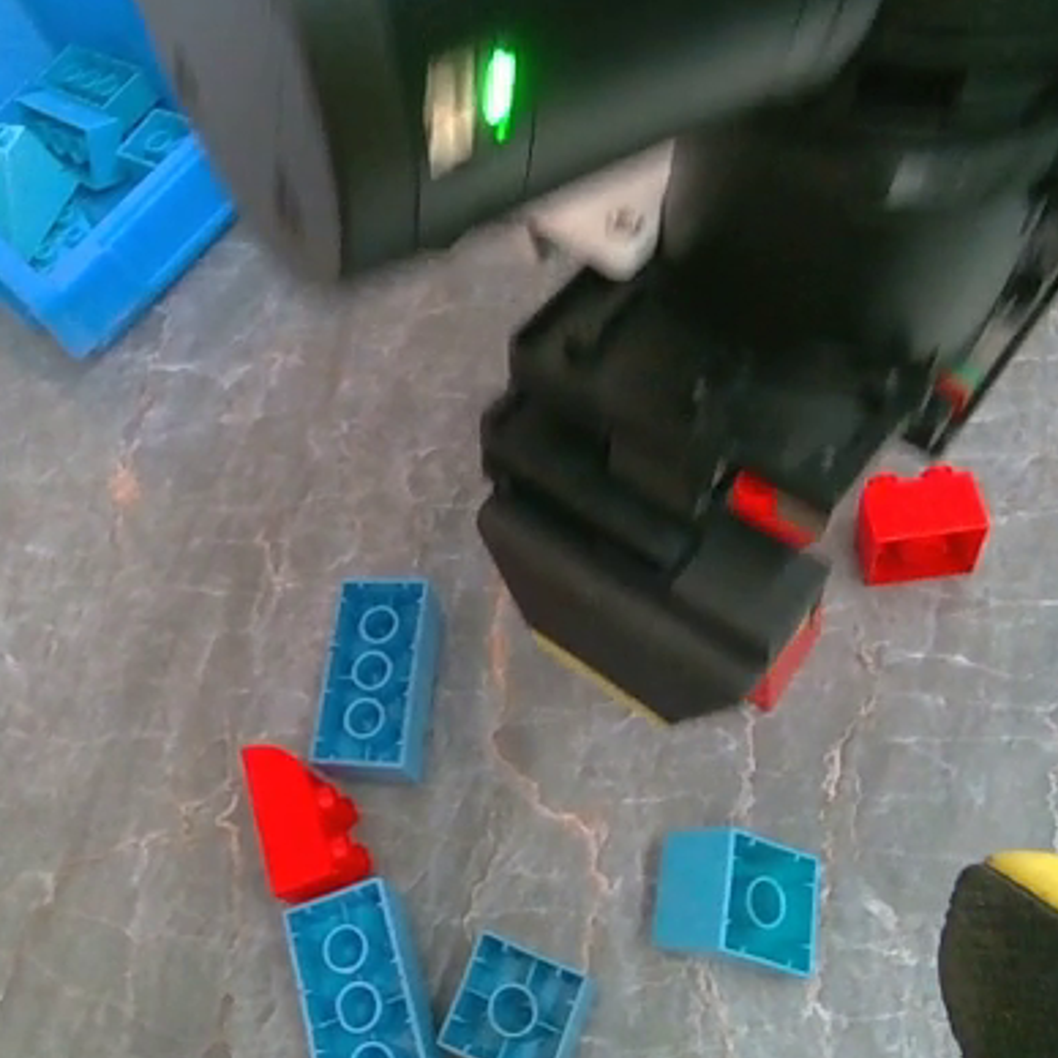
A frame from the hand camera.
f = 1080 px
Which half of the picture would contain the small square teal brick at pixel (740, 895), left or right, after a flip that keeps the top and bottom edges where they are?
=> left
After trading the spots of the long red lego at pixel (304, 819) and the small square teal brick at pixel (740, 895), which way would the long red lego at pixel (304, 819) have moved in the picture, left or right?
=> right
